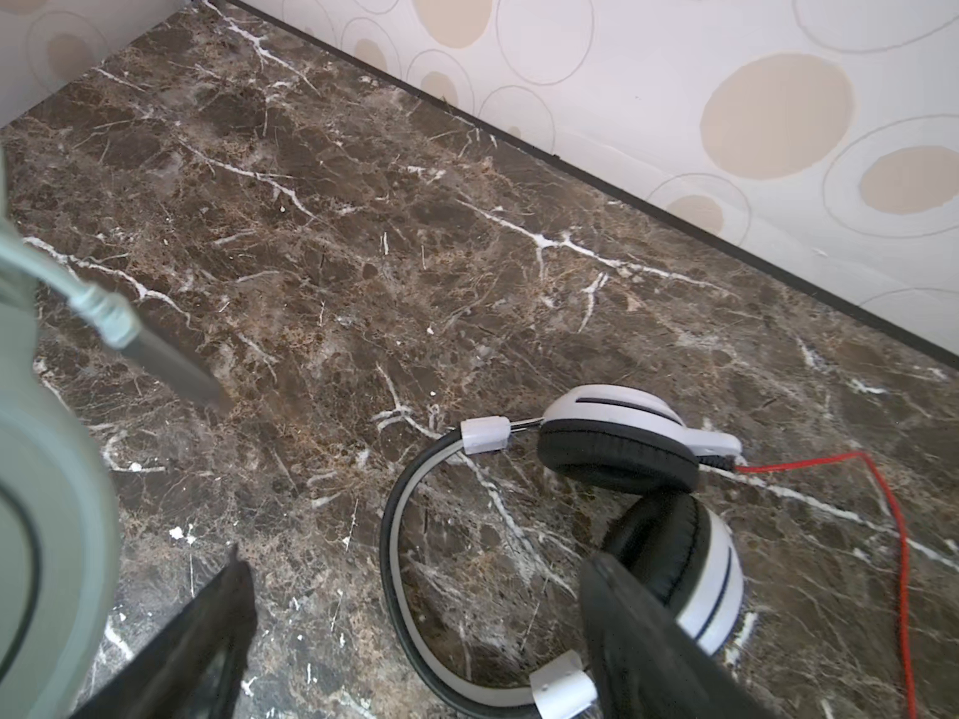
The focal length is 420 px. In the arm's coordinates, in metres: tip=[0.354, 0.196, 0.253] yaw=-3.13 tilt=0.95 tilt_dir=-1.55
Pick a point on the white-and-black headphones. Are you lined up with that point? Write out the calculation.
White-and-black headphones: pixel (615, 440)
Where the gripper would land, going straight down: (417, 573)
Gap right in the image ≈ 0.119 m
Gap up in the image ≈ 0.066 m
Image right, in the arm's axes = (cos(yaw), sin(yaw)) = (cos(-3.13), sin(-3.13)) = (-1.000, -0.012)
Image up, in the arm's axes = (-sin(yaw), cos(yaw)) = (0.012, -1.000)
Move = gap right · image right + gap up · image up = 0.119 · (-1.000, -0.012) + 0.066 · (0.012, -1.000) = (-0.118, -0.067) m
Target = tip + move = (0.354, 0.196) + (-0.118, -0.067) = (0.236, 0.129) m
Length of the move = √((-0.118)² + (-0.067)²) = 0.136 m
Lined up (within 0.02 m)? 0.136 ≥ 0.02, so no
